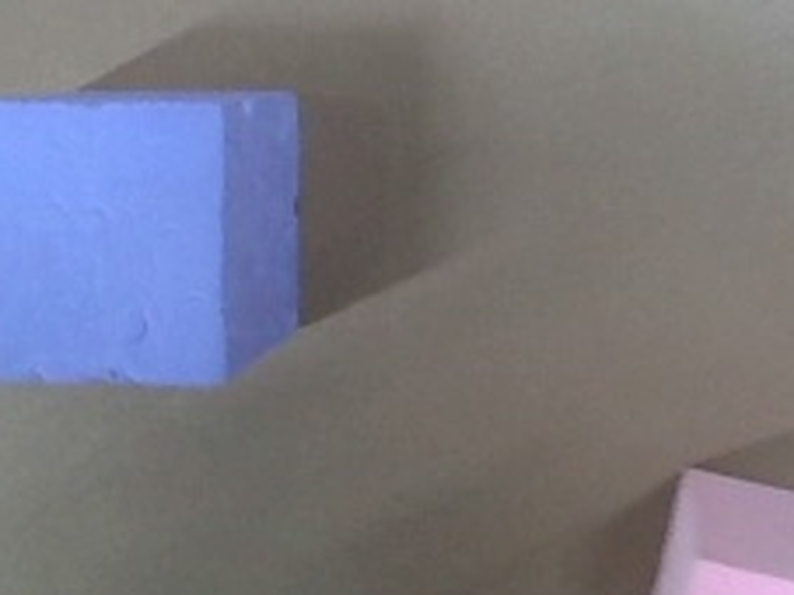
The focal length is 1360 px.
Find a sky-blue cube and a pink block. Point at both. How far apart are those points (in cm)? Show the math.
Sky-blue cube: at (124, 218), depth ≈ 28.2 cm
Pink block: at (771, 575), depth ≈ 27.7 cm
Offset across the image ≈ 15.3 cm
Depth offset = 28.2 - 27.7 = 0.5 cm
Straight-line distance = sqrt(offset across the image^2 + depth offset^2) = sqrt(15.3^2 + 0.5^2) = 15.3 cm
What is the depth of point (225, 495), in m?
0.350
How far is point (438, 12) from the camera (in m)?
0.335
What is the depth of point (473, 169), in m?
0.337
